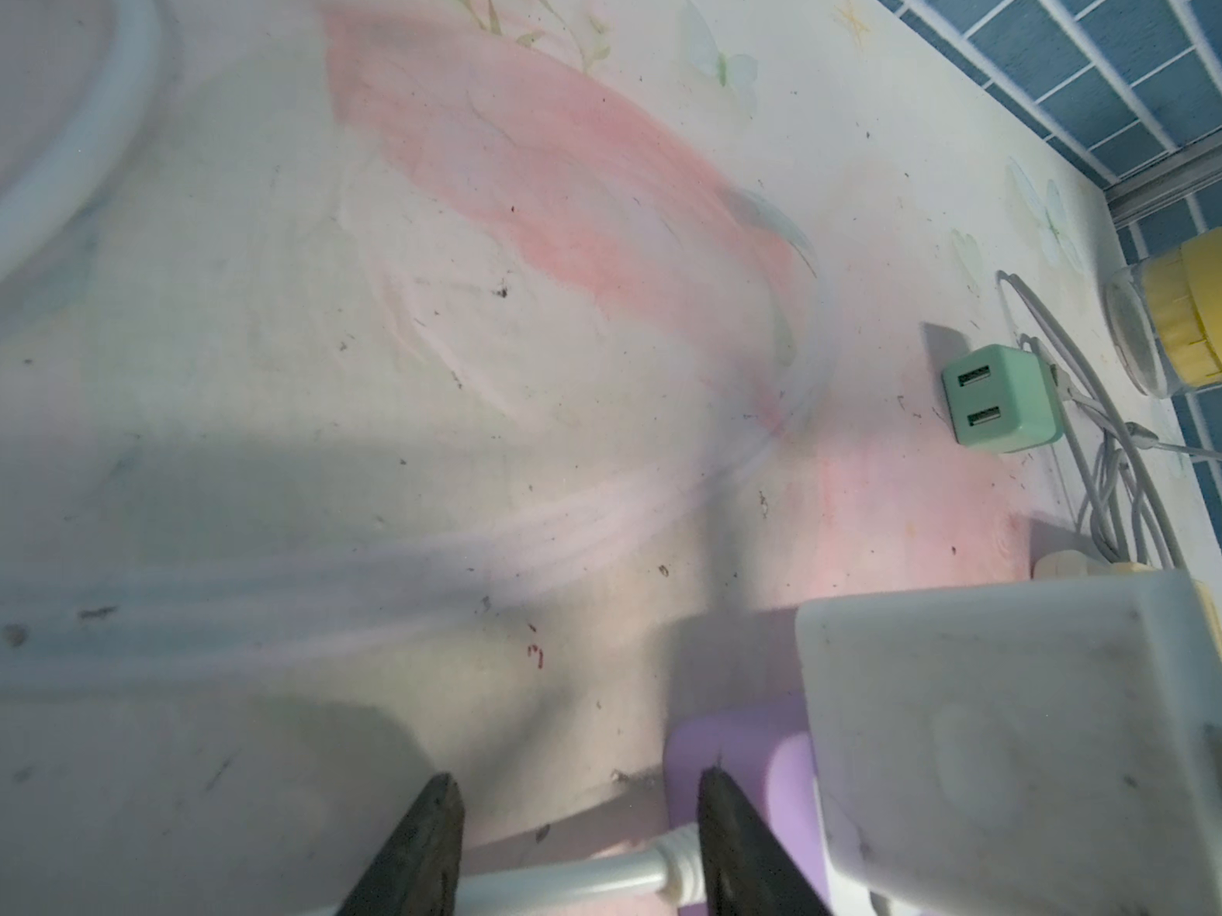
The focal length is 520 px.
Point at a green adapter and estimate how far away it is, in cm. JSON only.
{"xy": [1000, 381], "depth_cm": 22.8}
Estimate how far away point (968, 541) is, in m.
0.23
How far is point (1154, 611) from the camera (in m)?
0.07
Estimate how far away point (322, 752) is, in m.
0.09
